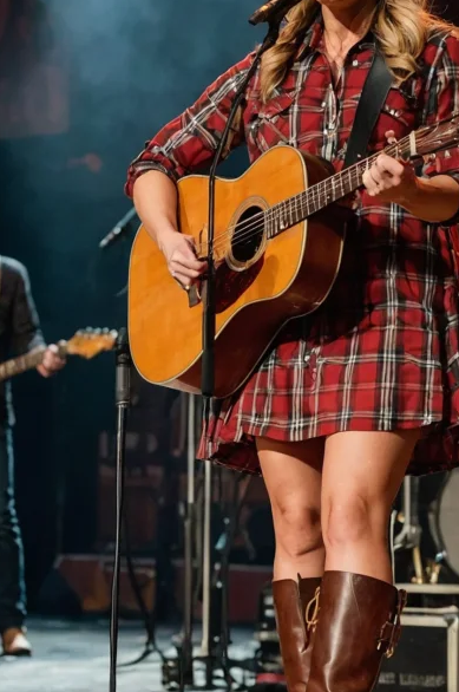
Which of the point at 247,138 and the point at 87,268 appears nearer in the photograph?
the point at 247,138

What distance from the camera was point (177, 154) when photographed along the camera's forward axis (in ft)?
11.7

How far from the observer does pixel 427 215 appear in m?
3.07

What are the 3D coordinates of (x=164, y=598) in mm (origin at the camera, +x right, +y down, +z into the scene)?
(-386, 1498, 9703)

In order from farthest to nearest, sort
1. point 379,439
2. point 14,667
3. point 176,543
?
point 176,543 > point 14,667 > point 379,439

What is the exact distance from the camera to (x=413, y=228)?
10.6 feet

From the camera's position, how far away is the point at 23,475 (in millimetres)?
11102

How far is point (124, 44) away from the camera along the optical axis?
1074 centimetres

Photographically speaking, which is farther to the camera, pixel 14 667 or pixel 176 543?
pixel 176 543

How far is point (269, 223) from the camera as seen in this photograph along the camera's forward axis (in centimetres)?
326

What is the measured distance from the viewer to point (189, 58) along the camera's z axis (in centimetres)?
1051

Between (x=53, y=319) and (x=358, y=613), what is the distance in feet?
26.6

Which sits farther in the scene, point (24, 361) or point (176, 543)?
point (176, 543)

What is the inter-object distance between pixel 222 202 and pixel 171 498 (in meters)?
6.44

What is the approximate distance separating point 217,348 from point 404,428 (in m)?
0.42

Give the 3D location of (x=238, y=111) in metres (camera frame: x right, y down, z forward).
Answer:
(0.02, -0.51, 3.56)

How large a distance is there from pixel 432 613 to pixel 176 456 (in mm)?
5194

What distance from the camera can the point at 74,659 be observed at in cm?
733

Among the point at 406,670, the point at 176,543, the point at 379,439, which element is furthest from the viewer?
the point at 176,543

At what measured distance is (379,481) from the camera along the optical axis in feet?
10.4

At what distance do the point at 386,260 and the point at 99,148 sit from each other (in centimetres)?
785

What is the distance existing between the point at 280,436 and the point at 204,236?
49cm

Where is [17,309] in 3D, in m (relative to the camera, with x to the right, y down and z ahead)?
(-1.00, -0.17, 7.68)
